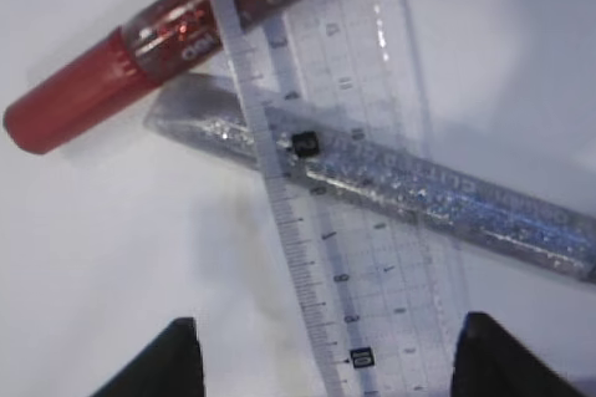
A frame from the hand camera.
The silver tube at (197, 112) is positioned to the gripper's left.
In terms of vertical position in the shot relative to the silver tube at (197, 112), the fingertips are further down.
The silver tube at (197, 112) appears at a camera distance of 12.4 centimeters.
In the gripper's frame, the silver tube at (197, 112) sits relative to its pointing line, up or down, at 3.9 centimeters up.
